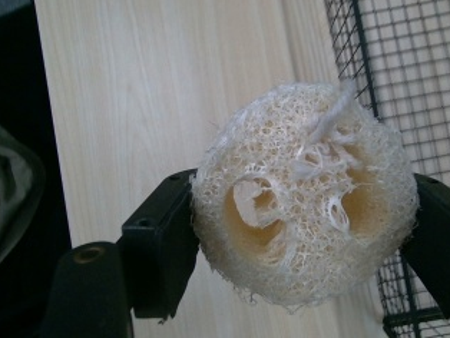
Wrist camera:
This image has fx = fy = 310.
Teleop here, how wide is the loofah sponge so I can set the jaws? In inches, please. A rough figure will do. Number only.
2
